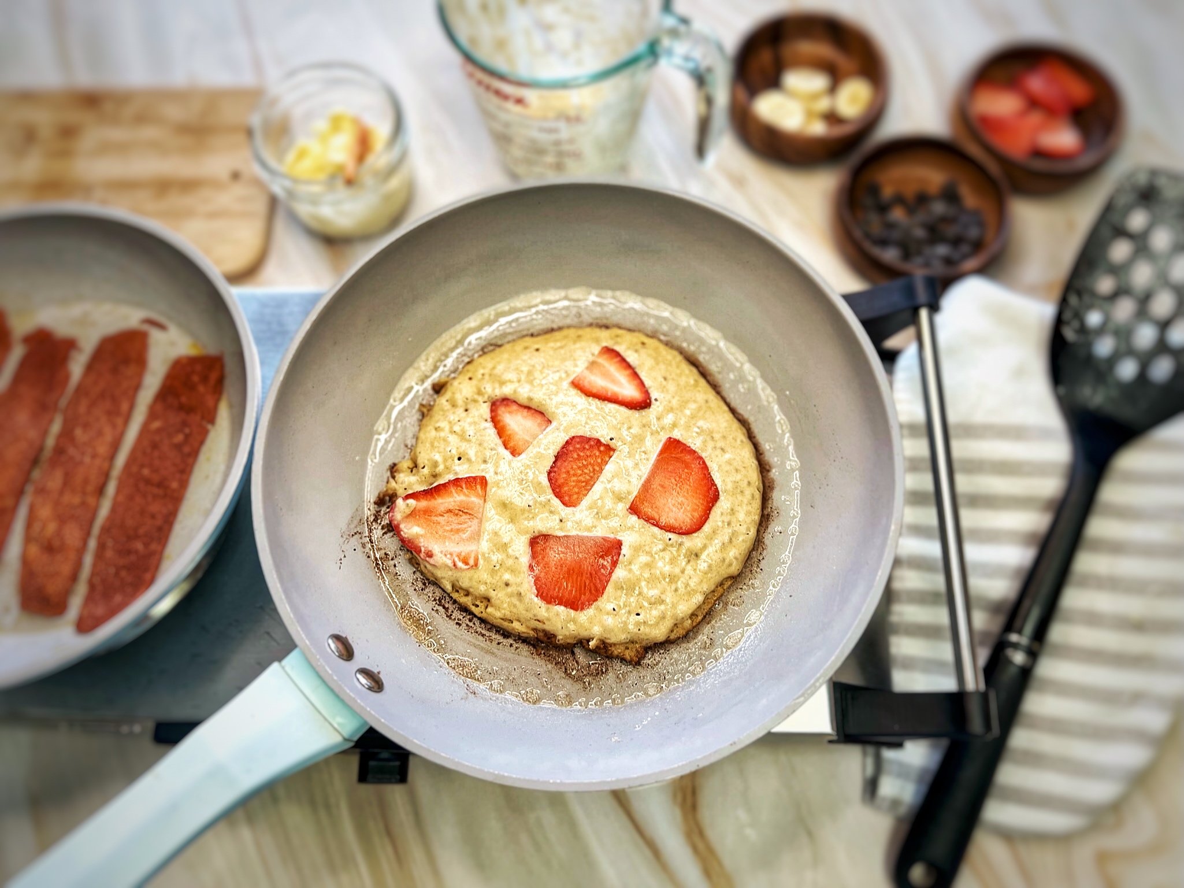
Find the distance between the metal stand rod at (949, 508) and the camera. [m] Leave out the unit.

0.342

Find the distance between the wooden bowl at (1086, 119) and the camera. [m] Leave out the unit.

0.490

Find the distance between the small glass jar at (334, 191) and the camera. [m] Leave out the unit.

0.435

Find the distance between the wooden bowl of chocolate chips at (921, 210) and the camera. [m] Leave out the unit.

0.472

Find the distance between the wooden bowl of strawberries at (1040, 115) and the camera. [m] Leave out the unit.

0.490

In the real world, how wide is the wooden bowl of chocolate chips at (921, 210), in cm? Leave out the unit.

8.0

